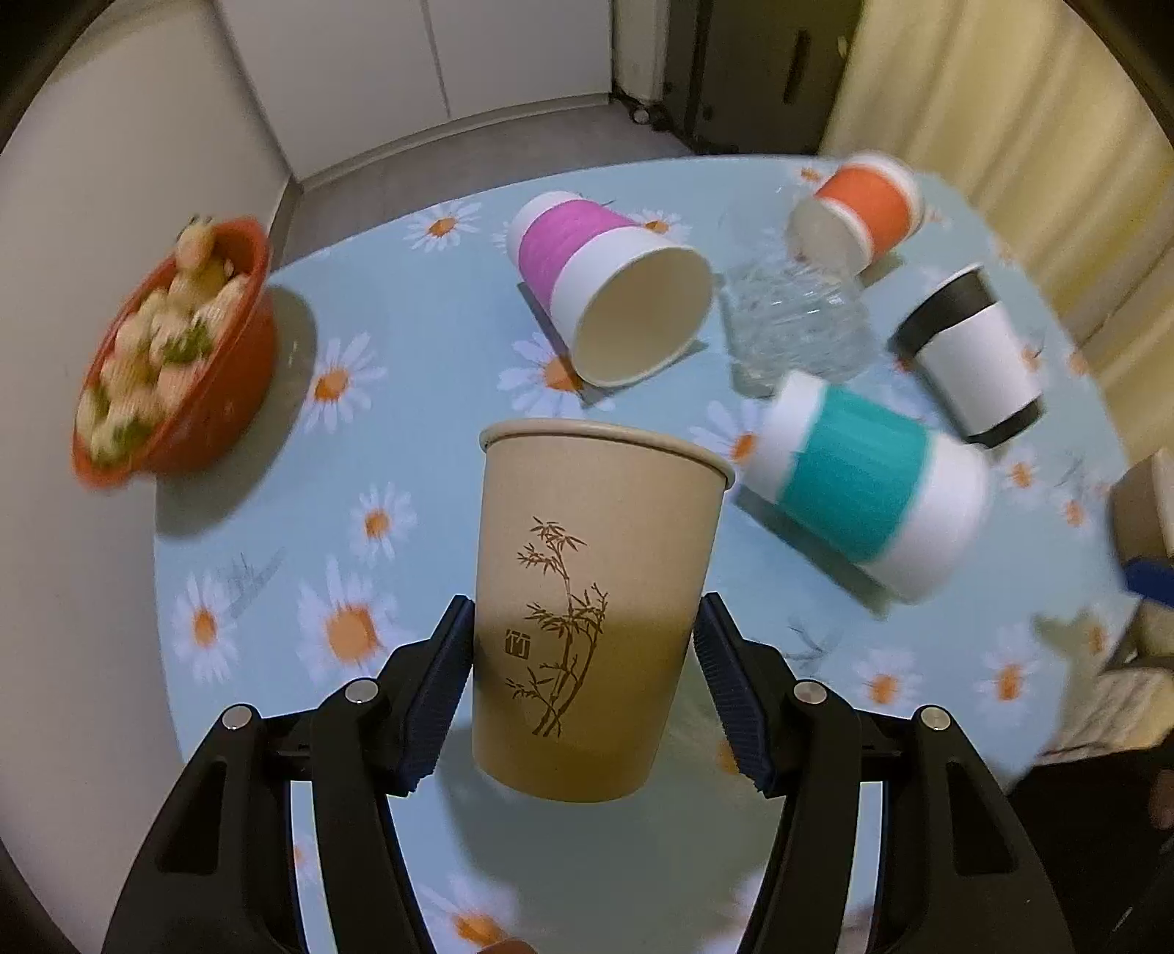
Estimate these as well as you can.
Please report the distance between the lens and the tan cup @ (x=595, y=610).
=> Roughly 9.3 cm from the viewpoint.
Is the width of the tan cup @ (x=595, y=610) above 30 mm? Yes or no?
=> Yes.
